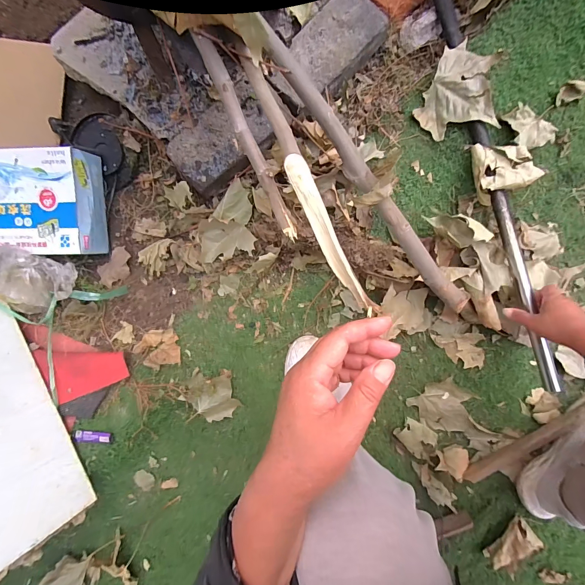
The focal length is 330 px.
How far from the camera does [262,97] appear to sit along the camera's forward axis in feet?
1.36

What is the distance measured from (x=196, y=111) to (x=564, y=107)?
684 millimetres

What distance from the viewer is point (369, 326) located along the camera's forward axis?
0.26 metres

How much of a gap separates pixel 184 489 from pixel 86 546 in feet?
0.88

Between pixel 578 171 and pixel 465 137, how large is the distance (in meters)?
0.24

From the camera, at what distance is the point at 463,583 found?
67.4 centimetres

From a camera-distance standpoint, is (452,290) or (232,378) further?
(232,378)

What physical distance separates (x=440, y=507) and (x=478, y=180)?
63.8 cm

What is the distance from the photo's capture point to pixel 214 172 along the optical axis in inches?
24.32

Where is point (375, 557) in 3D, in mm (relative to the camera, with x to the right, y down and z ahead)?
(59, 188, 232)

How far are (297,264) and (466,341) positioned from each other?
0.37 meters

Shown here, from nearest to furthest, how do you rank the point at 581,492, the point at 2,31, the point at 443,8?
the point at 581,492 < the point at 443,8 < the point at 2,31

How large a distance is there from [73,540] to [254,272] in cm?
75.2

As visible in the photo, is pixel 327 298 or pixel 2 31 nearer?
pixel 327 298

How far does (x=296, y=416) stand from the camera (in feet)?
0.76

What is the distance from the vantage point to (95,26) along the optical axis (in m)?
0.63

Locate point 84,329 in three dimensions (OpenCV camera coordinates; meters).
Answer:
(-0.442, 0.078, 0.695)

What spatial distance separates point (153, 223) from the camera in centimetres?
69.0

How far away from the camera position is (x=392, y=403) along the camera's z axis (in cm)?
68.8

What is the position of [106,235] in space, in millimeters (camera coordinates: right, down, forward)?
(-391, -120, 689)

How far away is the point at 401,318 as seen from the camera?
0.66 metres

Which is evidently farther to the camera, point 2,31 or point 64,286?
point 2,31

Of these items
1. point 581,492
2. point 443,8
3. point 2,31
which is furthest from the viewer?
point 2,31
